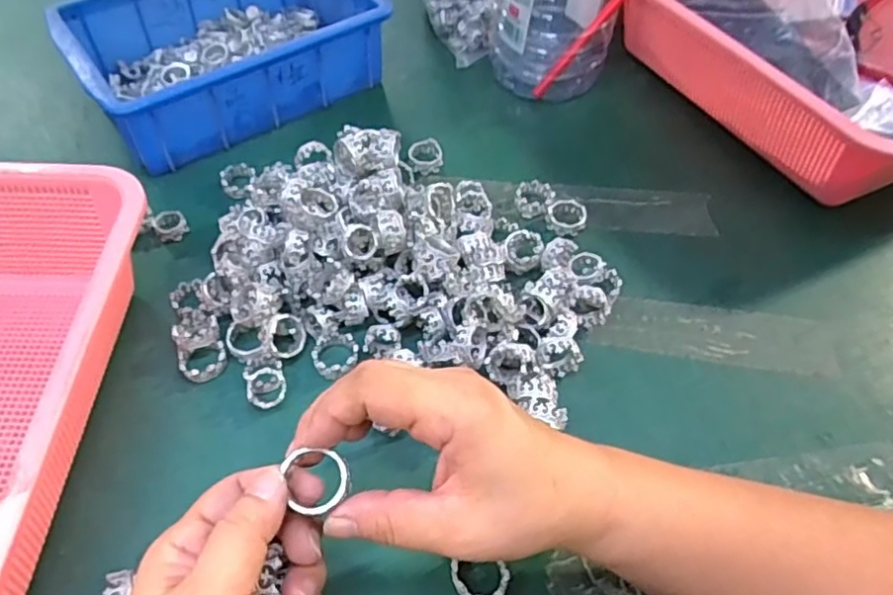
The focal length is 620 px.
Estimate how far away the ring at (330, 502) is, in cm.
25.3
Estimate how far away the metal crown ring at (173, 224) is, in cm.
45.3
